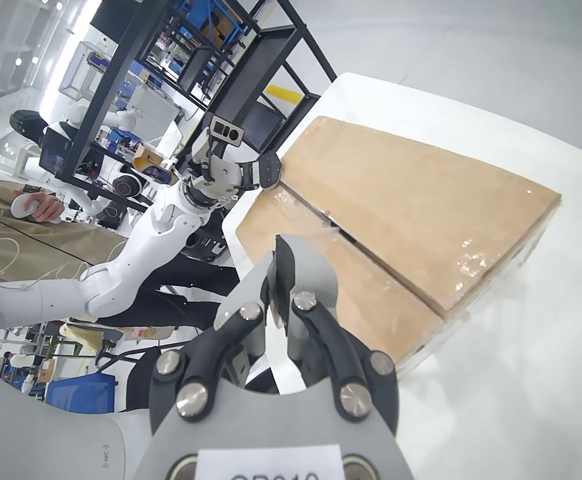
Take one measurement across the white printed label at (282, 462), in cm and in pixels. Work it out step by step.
Actual span ~ 3.3 cm
Endpoints: (197, 462), (342, 462)
Apparent span = 342 - 197 = 145 px
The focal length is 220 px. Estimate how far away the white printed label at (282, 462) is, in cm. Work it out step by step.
Depth = focal length * actual span / apparent span = 220 * 3.3 / 145 = 5.0 cm
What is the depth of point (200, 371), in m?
0.064
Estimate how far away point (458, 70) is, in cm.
103.3
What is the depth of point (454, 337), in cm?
27.7
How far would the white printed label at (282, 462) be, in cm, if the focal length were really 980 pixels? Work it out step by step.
Depth = focal length * actual span / apparent span = 980 * 3.3 / 145 = 22.3 cm
